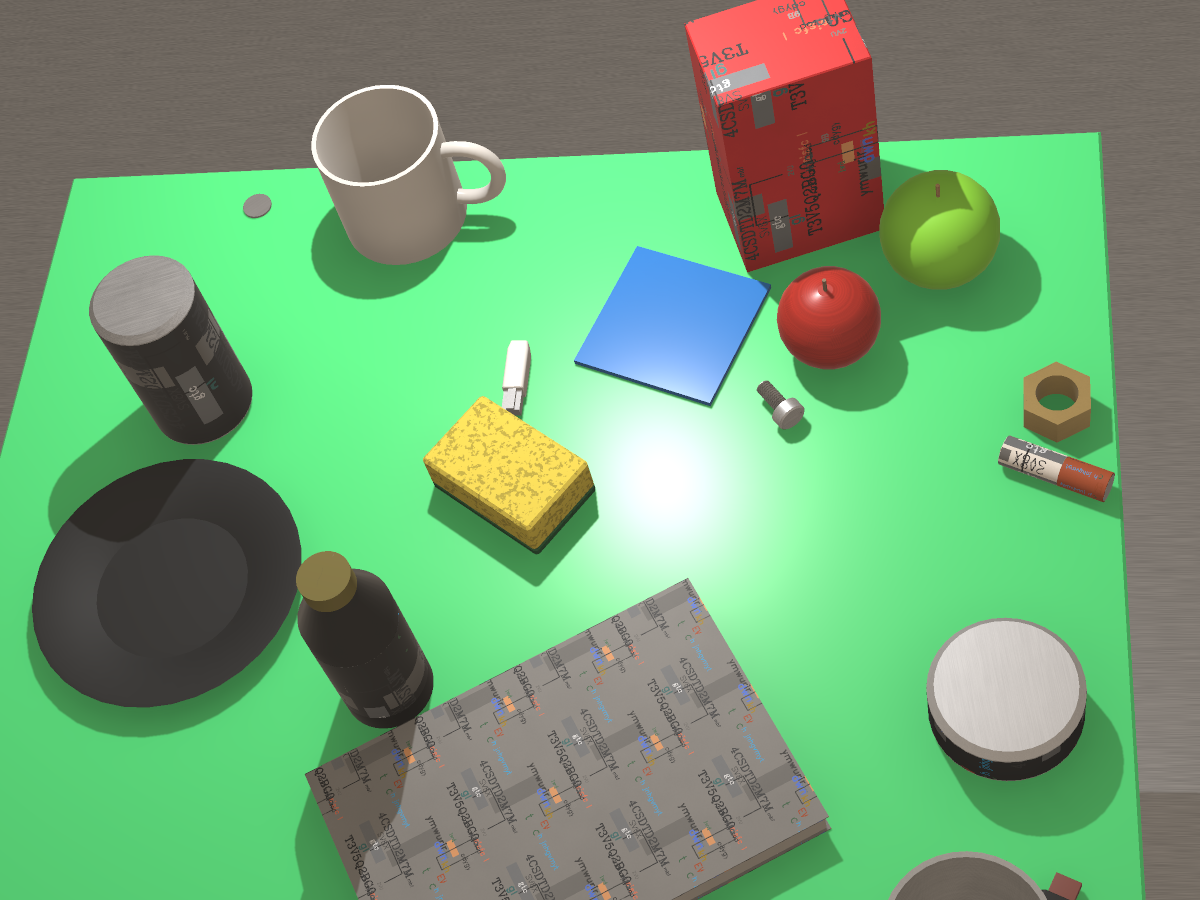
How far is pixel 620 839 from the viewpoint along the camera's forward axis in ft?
3.673

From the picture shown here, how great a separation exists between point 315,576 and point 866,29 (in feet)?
5.428

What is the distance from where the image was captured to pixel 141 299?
123.8 centimetres

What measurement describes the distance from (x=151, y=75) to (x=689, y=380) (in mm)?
1649

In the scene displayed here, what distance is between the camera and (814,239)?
1314 millimetres

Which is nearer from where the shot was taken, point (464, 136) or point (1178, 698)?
point (1178, 698)

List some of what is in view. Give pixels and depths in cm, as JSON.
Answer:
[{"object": "plug", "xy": [516, 376], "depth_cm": 129.7}, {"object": "tile", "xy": [673, 325], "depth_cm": 130.8}]

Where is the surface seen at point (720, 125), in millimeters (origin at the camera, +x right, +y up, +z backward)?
(70, 189, -1204)

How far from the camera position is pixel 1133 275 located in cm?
231.1

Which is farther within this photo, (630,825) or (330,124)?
(330,124)

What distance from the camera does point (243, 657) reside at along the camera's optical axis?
1223mm

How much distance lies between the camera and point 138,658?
49.03 inches

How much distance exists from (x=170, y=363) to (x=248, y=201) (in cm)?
21.5

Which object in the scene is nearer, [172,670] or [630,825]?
[630,825]

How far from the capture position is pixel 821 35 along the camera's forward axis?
1.202m

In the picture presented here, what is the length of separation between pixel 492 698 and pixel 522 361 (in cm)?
23.4

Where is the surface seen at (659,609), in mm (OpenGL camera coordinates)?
(34, -92, -1188)

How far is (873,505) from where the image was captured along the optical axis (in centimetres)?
122.2
